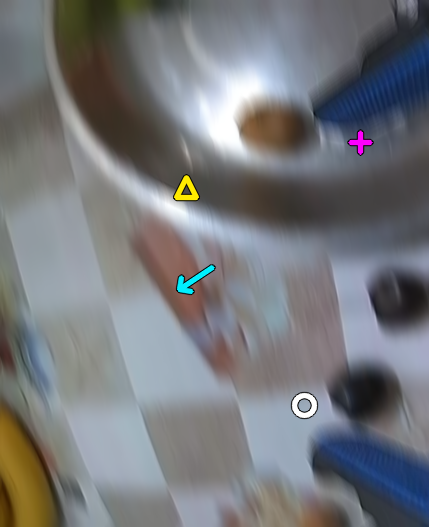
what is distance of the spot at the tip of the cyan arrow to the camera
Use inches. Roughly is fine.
Close to 9 inches.
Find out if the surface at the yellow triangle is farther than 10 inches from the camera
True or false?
False.
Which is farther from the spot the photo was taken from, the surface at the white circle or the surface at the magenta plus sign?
The surface at the white circle, by depth.
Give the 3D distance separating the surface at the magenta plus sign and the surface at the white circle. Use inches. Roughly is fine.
Just about 5 inches.
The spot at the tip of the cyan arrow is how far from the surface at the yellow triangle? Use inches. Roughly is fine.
~2 inches
